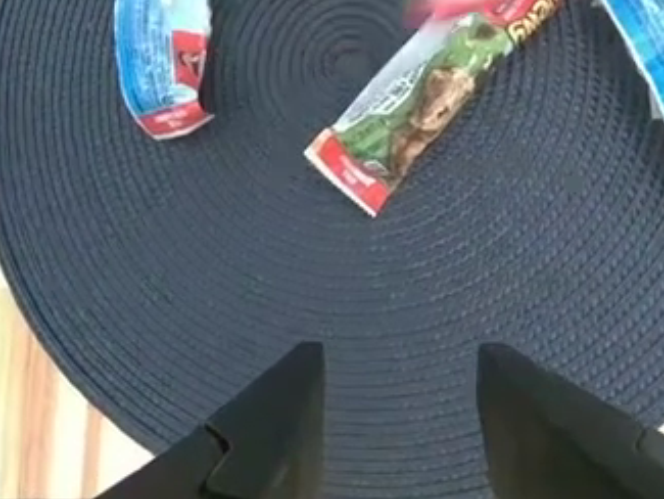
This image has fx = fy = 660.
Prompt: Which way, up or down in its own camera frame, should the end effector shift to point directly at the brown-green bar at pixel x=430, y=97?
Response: up

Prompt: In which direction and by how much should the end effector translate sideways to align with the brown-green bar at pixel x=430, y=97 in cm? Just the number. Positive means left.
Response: -2.4

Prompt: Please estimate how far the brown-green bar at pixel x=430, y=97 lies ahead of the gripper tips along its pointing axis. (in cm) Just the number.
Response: 16.3

